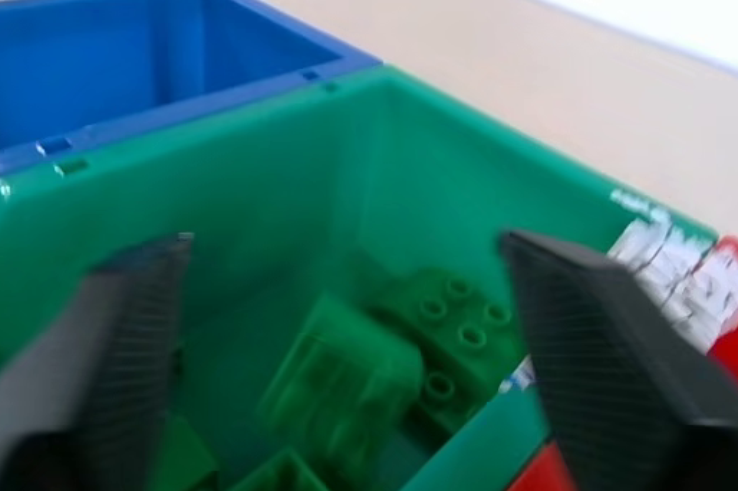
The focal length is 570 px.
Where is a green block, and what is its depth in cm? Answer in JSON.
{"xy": [346, 384], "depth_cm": 16.1}
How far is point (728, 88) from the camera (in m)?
0.453
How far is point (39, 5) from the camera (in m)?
0.231
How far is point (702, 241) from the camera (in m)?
0.149
